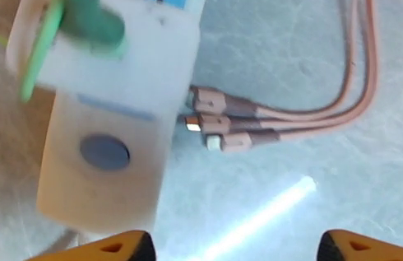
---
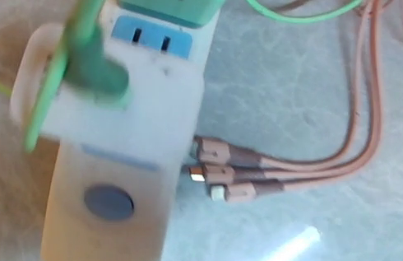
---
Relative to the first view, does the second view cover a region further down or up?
up
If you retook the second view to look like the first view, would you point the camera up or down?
down
